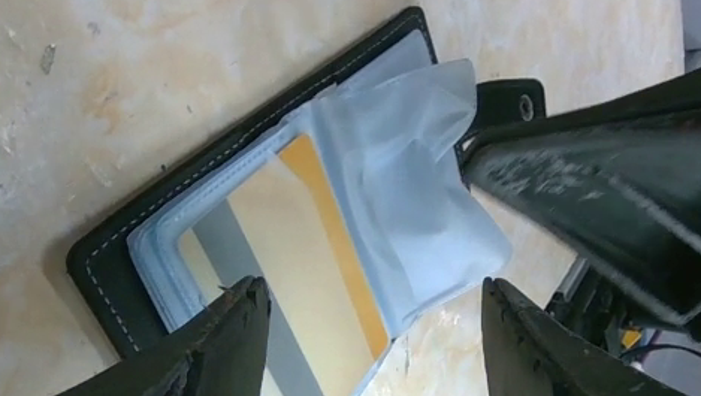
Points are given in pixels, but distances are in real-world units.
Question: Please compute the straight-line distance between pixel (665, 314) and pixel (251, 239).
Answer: 12.2 cm.

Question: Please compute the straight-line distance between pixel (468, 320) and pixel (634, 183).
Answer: 13.3 cm.

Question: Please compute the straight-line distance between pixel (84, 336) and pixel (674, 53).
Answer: 53.8 cm.

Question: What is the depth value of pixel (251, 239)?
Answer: 17.7 cm.

